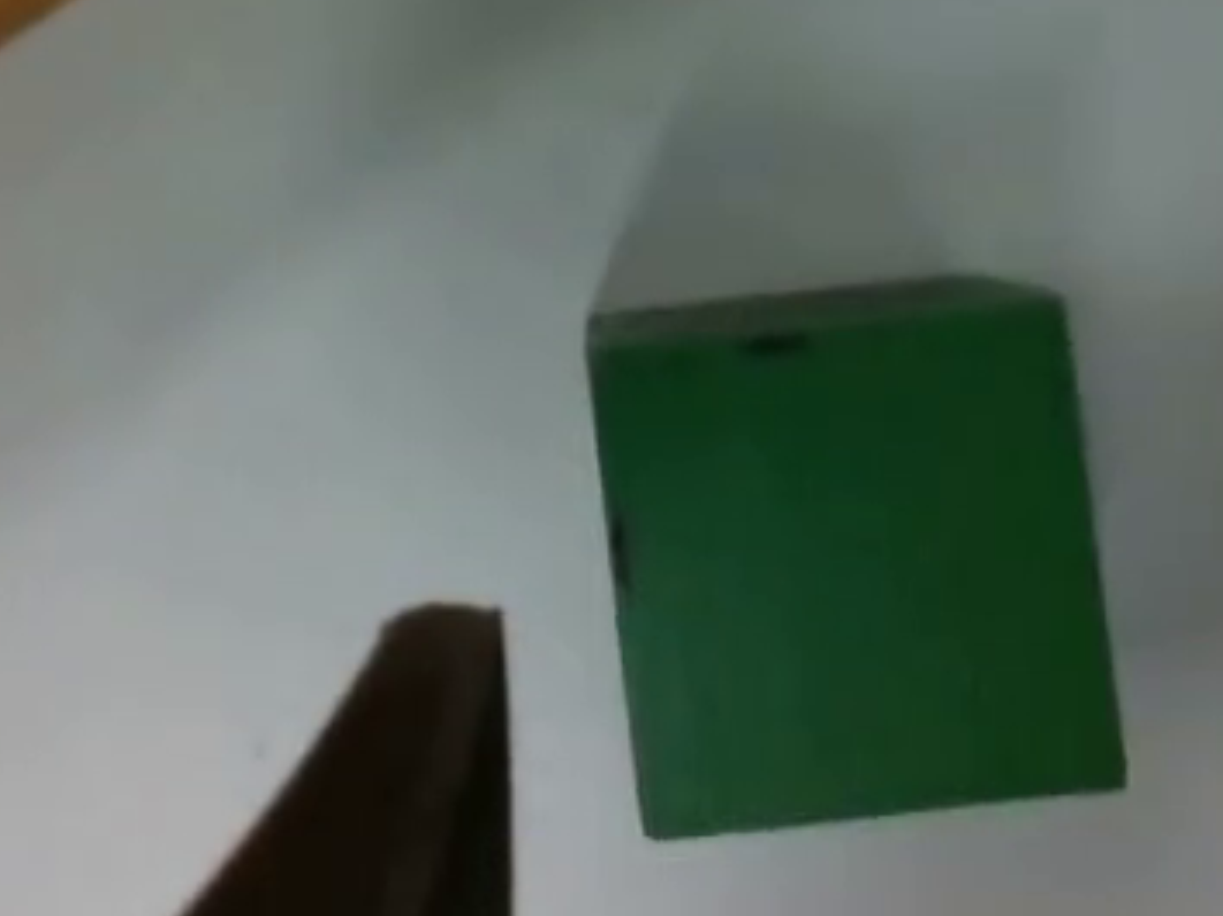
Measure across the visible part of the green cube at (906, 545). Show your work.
True size: about 4.8 cm
Edge pixels: (611, 579), (1092, 524)
Size in pixels = sqrt((1092 - 611)^2 + (579 - 524)^2) = 484 px
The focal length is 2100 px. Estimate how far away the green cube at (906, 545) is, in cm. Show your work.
Depth = focal length * true size / size in pixels = 2100 * 4.8 / 484 = 20.8 cm
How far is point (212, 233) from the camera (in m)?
0.26
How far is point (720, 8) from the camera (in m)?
0.26
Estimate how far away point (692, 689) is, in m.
0.21
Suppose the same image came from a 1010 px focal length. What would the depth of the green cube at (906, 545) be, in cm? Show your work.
Depth = focal length * true size / size in pixels = 1010 * 4.8 / 484 = 10.0 cm
